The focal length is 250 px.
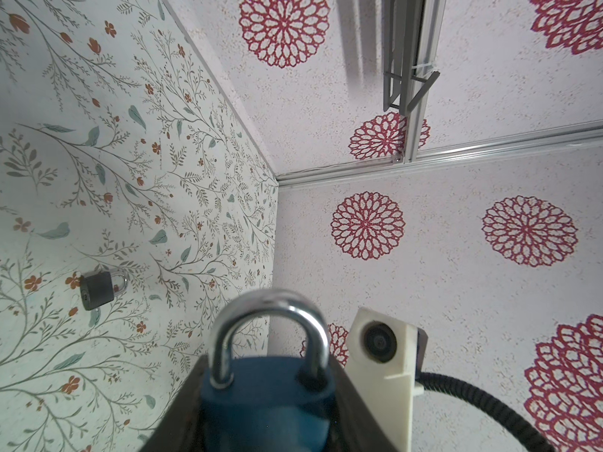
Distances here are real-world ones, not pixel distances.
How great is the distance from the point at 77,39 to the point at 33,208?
0.189 meters

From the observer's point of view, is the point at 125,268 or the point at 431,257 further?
the point at 431,257

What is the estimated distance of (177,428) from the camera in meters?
0.059

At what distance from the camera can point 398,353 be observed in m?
0.156

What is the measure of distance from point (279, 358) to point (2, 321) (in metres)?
0.261

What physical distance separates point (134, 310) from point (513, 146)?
0.912 m

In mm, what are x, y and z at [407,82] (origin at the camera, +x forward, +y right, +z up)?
(442, 169, 221)

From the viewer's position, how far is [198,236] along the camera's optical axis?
43.4 centimetres

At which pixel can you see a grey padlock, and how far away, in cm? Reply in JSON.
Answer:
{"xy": [100, 290], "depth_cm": 24.8}

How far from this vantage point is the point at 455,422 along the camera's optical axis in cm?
58.7

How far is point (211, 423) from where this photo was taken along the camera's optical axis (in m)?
0.067

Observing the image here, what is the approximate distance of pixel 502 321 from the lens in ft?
2.057

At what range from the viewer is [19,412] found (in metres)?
0.185

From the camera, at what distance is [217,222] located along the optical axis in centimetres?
49.7

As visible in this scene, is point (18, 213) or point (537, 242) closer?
point (18, 213)

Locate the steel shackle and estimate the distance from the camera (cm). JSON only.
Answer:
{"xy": [266, 309], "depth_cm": 6.5}

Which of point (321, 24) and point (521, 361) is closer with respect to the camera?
point (321, 24)

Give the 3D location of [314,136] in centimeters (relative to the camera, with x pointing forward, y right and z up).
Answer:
(74.5, 3.1, 24.5)

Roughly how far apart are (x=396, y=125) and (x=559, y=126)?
1.212ft
